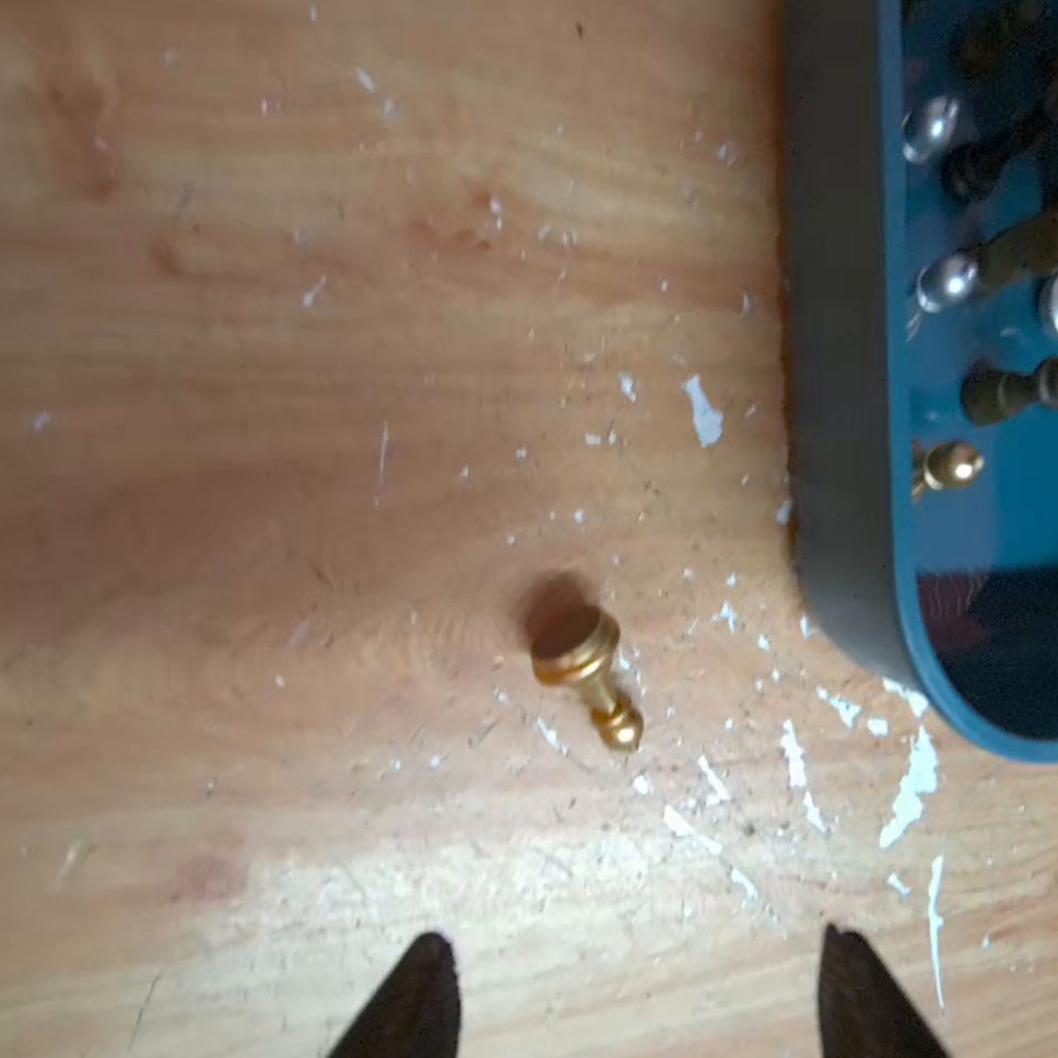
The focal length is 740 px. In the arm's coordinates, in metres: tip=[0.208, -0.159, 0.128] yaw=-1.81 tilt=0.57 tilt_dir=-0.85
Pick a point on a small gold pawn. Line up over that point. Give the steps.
Small gold pawn: at (575, 646)
Where the gripper would land: (485, 742)
Gap right in the image ≈ 0.019 m
Gap up in the image ≈ 0.026 m
Image right, in the arm's axes = (cos(yaw), sin(yaw)) = (cos(-1.81), sin(-1.81)) = (-0.237, -0.972)
Image up, in the arm's axes = (-sin(yaw), cos(yaw)) = (0.972, -0.237)
Move = gap right · image right + gap up · image up = 0.019 · (-0.237, -0.972) + 0.026 · (0.972, -0.237) = (0.021, -0.025) m
Goal = tip + move = (0.208, -0.159) + (0.021, -0.025) = (0.229, -0.184) m
Length of the move = √(0.021² + (-0.025)²) = 0.033 m
Lined up before moving (within 0.02 m)? 0.033 ≥ 0.02, so no
